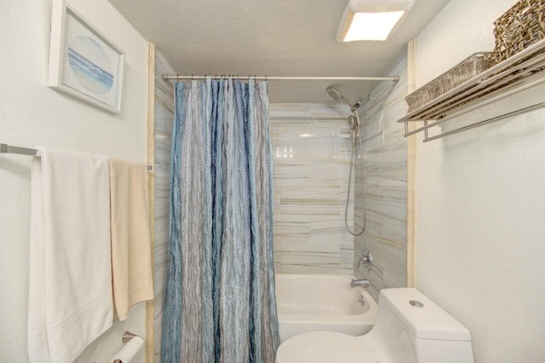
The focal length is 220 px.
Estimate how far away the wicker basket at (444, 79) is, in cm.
78.7
